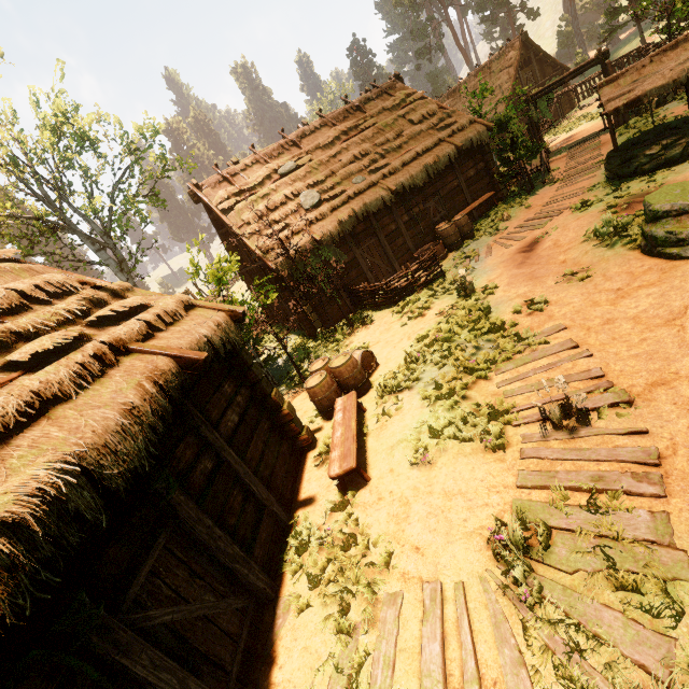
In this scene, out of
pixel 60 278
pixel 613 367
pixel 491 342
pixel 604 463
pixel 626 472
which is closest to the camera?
pixel 626 472

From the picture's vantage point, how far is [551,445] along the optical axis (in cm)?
477

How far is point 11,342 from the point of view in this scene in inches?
170

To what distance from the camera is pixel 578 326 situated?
21.7 feet

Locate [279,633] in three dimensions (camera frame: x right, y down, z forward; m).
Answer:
(-0.84, 3.74, 4.46)

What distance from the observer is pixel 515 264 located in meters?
10.4

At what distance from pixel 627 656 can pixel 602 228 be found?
8.52 metres

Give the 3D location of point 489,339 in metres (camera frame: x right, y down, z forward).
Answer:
(3.23, -0.11, 7.69)

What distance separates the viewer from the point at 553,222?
11.2m

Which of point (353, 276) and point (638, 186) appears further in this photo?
point (353, 276)

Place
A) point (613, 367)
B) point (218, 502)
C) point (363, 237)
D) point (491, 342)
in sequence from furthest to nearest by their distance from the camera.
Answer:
point (363, 237) → point (491, 342) → point (613, 367) → point (218, 502)

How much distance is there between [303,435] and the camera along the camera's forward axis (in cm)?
745

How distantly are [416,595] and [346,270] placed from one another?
12.2 meters

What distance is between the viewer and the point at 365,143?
15852mm

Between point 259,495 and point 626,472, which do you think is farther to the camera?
point 259,495

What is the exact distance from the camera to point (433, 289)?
11742 mm

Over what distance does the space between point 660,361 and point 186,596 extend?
23.5 ft

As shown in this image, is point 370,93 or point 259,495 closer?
point 259,495

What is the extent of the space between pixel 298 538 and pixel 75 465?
3593 mm

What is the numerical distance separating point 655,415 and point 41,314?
27.6 ft

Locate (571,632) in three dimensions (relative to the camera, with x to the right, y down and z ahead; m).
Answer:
(2.05, 2.61, 3.12)

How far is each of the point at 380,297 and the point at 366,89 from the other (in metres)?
12.7

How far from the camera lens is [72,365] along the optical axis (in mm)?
3988
